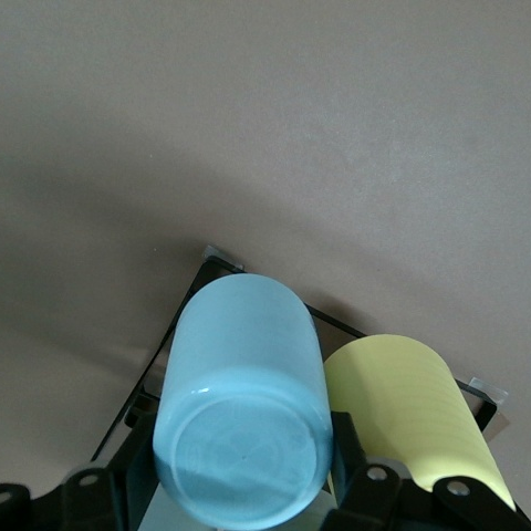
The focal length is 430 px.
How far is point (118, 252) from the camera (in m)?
0.277
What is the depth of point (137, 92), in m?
0.255
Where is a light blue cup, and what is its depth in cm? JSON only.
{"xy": [241, 443], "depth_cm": 12.6}
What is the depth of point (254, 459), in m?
0.127
